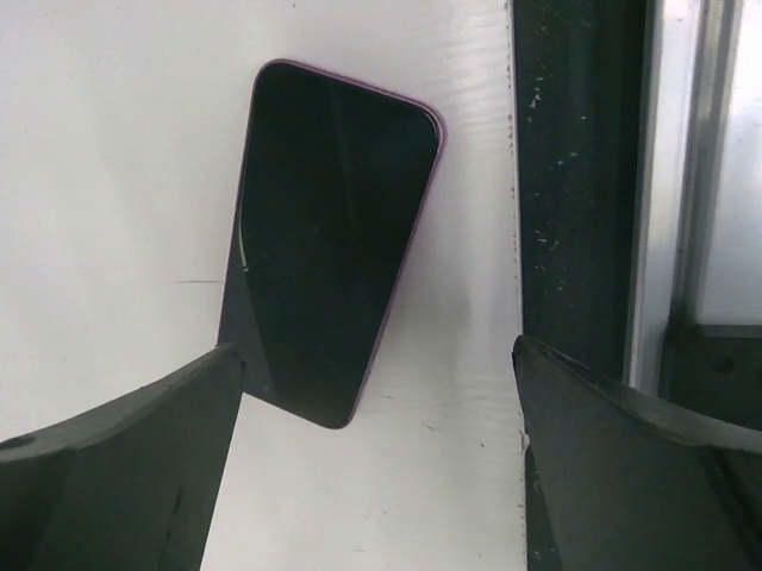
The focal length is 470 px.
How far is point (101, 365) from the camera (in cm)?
25.7
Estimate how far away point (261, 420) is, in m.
0.236
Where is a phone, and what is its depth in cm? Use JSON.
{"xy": [342, 151], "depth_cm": 16.4}
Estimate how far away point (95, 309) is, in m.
0.240
